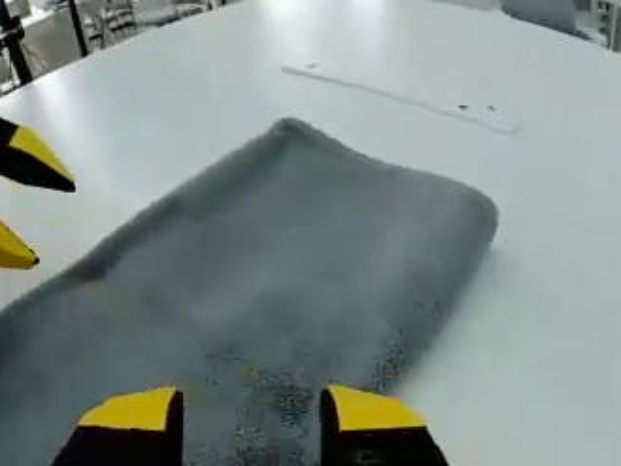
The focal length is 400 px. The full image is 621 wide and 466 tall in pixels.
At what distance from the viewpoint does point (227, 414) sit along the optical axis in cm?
15.7

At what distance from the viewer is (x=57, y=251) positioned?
0.795 ft

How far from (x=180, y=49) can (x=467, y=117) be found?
465mm

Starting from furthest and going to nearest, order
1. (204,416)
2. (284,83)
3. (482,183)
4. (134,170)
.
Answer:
(284,83) → (134,170) → (482,183) → (204,416)

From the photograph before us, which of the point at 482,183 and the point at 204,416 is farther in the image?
the point at 482,183

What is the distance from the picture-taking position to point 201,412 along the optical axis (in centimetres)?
15.6

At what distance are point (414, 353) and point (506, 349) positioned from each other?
2.08 inches

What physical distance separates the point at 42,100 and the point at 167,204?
1.362ft

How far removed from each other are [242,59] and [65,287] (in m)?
0.417

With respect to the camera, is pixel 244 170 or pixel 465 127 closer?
pixel 244 170

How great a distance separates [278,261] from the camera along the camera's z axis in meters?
0.224

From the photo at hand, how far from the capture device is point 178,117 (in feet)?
1.261

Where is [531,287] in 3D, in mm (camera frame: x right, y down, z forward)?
(133, 33, 212)

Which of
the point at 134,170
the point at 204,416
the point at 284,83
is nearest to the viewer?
the point at 204,416

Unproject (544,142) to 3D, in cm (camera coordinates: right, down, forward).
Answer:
(22.8, -8.2, 33.0)

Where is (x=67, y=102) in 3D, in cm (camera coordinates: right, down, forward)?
(-33.2, -18.2, 45.9)

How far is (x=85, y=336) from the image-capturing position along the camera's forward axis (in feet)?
0.606

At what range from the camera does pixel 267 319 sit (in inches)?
7.67

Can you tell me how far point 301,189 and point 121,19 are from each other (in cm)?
329.2

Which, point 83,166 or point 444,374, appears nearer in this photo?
point 444,374

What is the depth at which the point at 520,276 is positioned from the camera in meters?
0.219

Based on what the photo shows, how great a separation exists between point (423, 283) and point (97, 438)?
17.0 centimetres

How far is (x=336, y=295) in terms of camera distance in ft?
0.660
